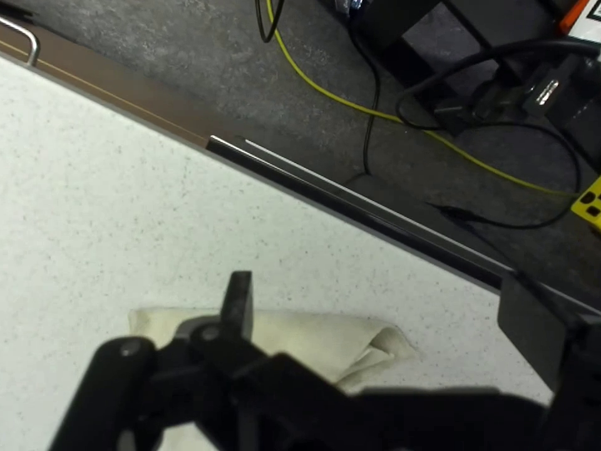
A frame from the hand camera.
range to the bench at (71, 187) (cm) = 32.9
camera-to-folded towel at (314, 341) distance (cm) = 34.5
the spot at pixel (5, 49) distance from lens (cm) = 44.1
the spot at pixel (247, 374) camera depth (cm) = 9.2
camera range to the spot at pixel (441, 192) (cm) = 125.3
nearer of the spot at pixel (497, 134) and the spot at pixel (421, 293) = spot at pixel (421, 293)
